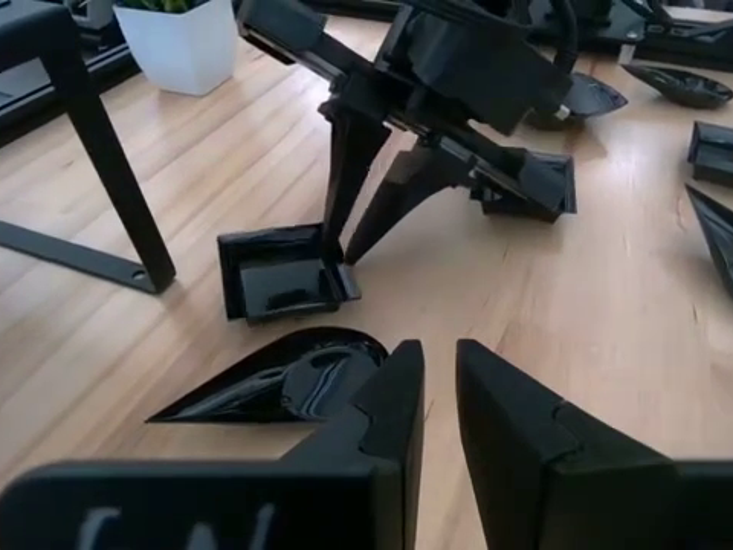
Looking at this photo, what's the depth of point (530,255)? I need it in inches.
10.8in.

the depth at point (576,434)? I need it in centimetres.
6.2cm.

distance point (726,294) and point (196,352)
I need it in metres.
0.271m.

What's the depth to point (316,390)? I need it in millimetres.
211mm.

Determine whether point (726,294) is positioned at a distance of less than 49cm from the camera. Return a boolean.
True

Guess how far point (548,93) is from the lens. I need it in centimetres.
19.3cm.

